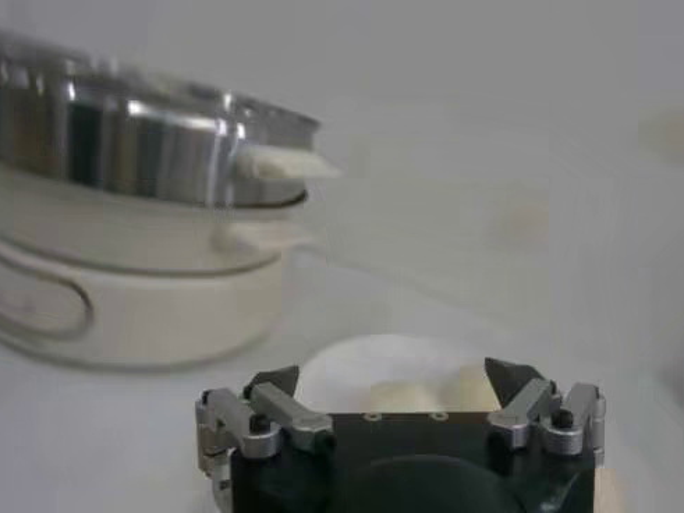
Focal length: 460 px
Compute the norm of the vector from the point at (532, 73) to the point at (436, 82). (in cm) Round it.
Estimated: 13 centimeters.

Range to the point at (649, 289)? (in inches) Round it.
23 inches, roughly.

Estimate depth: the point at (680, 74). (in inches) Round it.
Somewhere near 21 inches.

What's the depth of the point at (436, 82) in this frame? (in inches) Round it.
Close to 25 inches.

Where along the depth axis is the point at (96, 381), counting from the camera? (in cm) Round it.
Depth: 32 centimeters.

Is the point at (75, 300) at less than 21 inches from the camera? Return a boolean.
true

